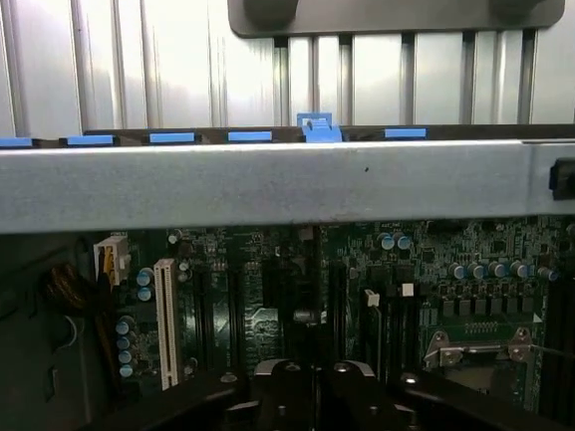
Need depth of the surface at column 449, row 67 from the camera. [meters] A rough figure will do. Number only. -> 0.25
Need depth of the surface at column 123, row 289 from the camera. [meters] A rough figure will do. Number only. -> 0.23
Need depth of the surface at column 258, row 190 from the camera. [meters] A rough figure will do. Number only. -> 0.08
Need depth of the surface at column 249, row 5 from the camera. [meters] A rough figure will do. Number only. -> 0.21
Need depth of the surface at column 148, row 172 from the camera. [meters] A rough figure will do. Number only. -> 0.08
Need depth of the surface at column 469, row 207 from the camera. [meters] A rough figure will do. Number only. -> 0.08
